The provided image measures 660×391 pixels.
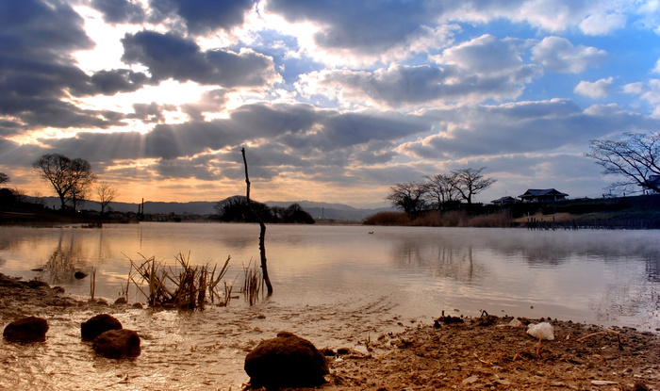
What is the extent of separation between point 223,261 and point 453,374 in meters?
11.9

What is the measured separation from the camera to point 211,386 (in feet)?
12.6

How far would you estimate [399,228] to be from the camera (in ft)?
182

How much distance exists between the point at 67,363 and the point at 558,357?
16.4 ft

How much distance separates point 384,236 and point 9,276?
26.8 m

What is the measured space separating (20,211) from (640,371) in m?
59.6

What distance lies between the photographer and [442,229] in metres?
50.8

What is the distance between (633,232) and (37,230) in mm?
52459

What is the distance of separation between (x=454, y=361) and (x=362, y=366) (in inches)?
37.4

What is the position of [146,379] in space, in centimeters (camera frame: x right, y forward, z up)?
(-170, 395, -170)

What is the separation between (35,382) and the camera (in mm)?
3748

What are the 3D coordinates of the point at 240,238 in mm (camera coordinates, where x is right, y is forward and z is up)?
(-5983, 28578, -2913)

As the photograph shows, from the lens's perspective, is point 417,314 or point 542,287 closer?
point 417,314

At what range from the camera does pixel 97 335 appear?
509 centimetres

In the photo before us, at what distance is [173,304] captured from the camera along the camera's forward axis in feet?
25.0

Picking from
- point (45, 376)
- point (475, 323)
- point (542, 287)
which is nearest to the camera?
point (45, 376)

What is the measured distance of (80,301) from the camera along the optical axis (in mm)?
7691

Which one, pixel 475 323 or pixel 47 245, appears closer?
pixel 475 323

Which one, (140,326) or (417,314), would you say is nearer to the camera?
(140,326)

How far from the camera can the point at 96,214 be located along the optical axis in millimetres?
71938

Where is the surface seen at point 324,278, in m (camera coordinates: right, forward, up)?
(-0.14, 11.43, -2.23)

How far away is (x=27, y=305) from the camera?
6.84m

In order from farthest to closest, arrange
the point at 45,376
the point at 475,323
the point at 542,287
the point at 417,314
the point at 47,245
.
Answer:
1. the point at 47,245
2. the point at 542,287
3. the point at 417,314
4. the point at 475,323
5. the point at 45,376
